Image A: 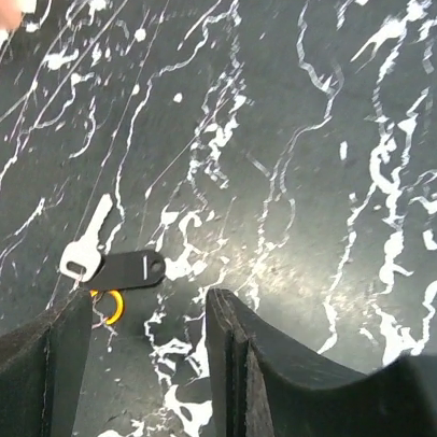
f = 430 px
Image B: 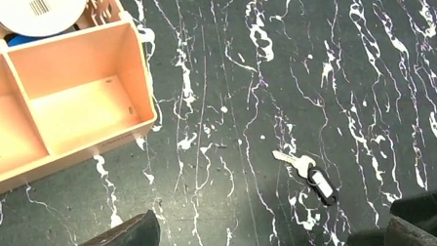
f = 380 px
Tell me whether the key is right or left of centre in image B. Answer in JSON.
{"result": "right"}
